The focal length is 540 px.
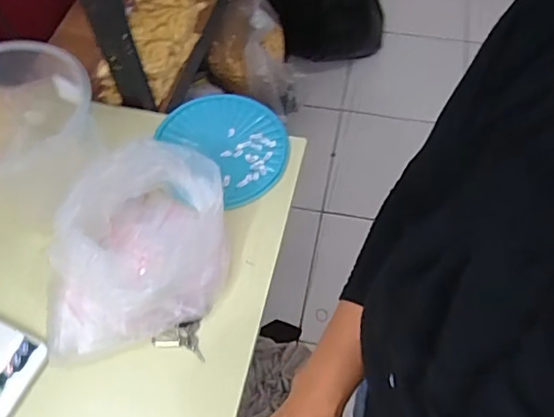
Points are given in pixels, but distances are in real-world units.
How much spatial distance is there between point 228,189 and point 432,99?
4.153ft

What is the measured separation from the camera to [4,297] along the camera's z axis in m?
0.753

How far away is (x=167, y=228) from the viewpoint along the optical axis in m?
0.757

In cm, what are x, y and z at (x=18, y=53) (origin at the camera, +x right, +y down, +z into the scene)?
(-34.1, -20.5, 71.2)

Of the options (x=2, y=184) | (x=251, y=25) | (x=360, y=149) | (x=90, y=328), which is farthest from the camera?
(x=360, y=149)

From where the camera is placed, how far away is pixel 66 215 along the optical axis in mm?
646

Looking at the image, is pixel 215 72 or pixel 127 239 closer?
pixel 127 239

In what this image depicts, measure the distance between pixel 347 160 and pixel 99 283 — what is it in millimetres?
1206

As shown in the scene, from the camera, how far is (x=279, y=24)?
1.569m

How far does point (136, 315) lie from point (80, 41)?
679 millimetres

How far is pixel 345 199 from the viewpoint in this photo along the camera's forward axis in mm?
1662

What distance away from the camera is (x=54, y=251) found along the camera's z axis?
650 millimetres

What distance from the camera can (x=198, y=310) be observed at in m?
0.695

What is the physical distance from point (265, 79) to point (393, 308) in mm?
1246

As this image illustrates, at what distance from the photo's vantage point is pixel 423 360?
26.2cm

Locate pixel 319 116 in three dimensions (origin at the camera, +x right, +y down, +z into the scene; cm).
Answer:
(14.1, -30.4, 177.4)

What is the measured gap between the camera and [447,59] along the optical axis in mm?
1921

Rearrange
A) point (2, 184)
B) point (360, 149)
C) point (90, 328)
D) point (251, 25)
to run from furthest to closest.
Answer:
point (360, 149) > point (251, 25) > point (2, 184) > point (90, 328)

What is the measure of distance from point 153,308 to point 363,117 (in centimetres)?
128.1

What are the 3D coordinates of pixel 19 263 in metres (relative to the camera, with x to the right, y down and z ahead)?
(-0.371, 0.080, 0.777)

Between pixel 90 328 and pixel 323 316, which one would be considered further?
pixel 323 316

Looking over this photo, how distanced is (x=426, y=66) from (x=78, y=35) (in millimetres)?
1243

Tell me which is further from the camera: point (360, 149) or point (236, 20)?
point (360, 149)
